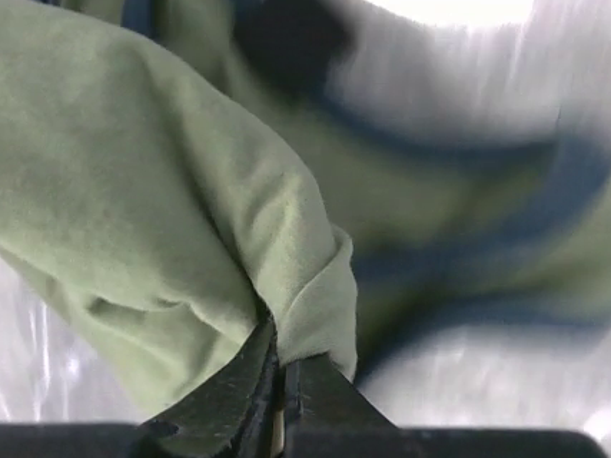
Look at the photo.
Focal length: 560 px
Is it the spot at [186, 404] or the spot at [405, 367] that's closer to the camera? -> spot at [186, 404]
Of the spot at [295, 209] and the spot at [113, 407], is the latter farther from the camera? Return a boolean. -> True
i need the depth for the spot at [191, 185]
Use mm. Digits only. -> 162
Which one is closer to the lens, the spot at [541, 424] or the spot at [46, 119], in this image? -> spot at [46, 119]
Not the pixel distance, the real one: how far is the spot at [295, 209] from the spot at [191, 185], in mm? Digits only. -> 38
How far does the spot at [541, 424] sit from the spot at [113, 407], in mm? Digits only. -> 268
